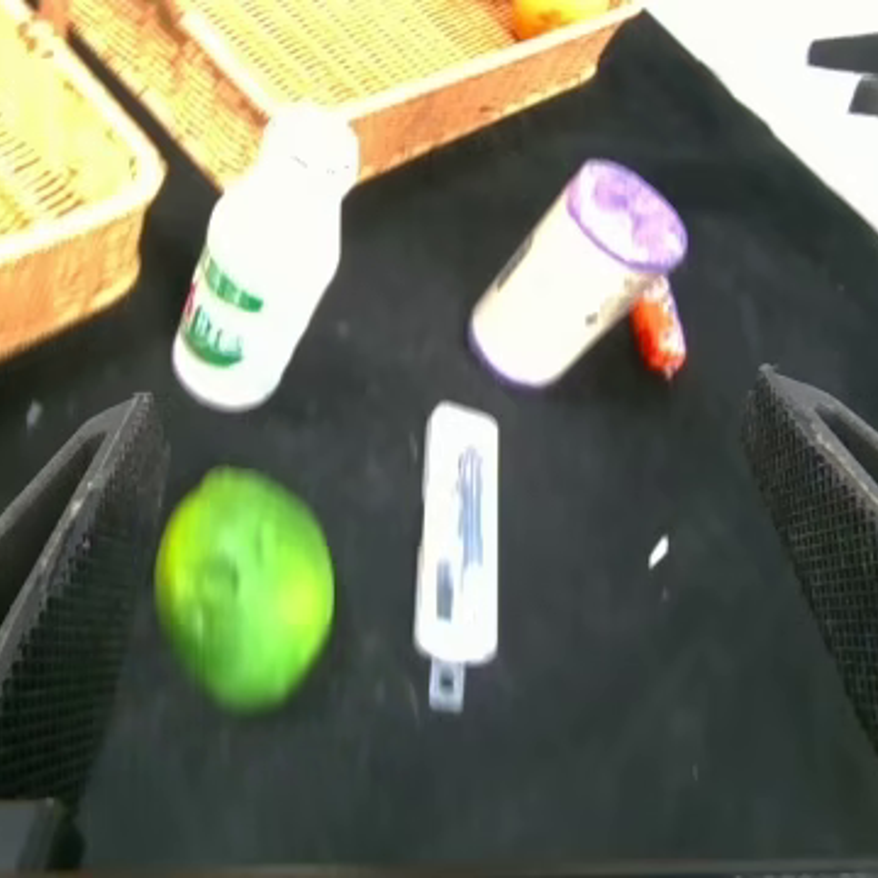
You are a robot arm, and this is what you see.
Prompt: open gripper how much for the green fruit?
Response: 0.073 m

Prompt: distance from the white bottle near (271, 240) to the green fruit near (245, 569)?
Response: 0.117 m

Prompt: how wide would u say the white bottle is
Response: 0.048 m

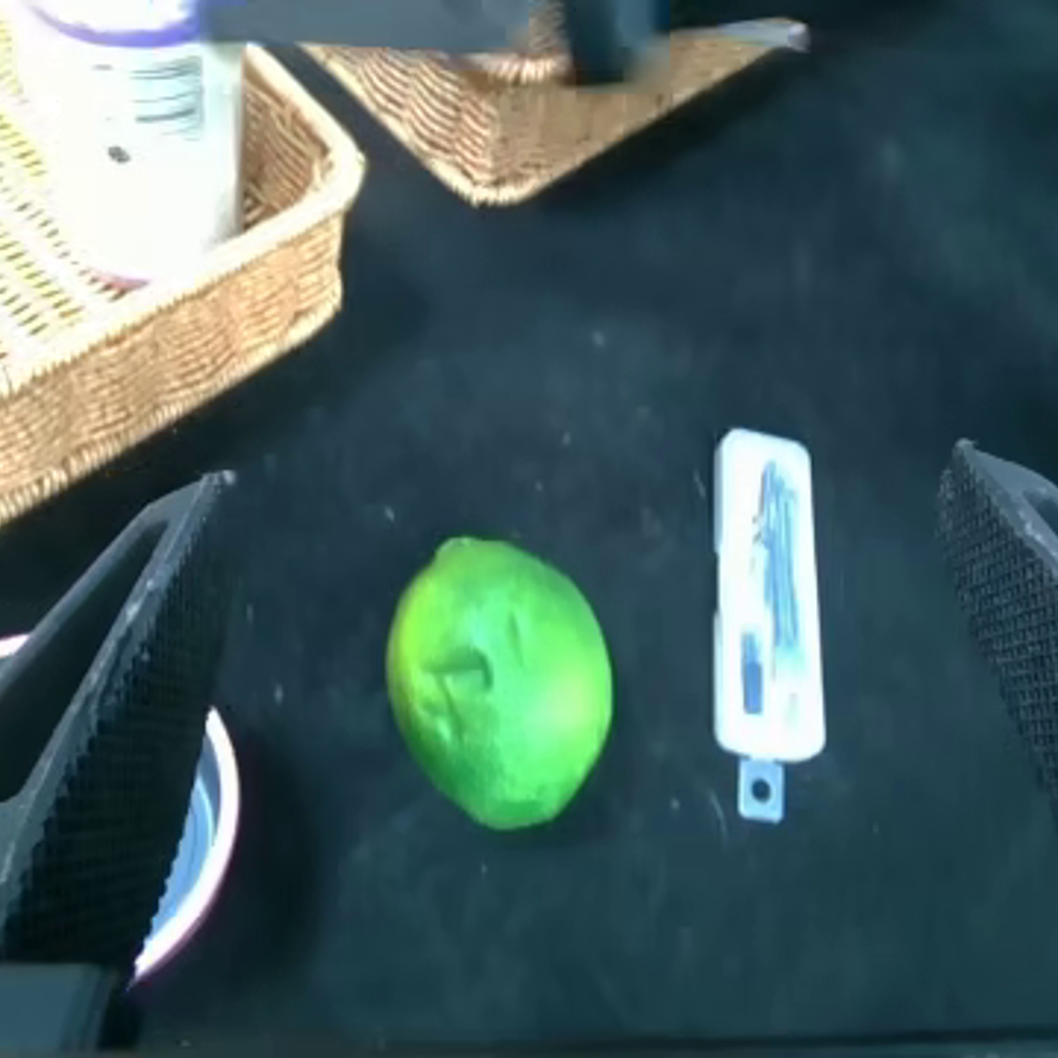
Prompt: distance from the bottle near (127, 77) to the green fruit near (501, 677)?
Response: 0.196 m

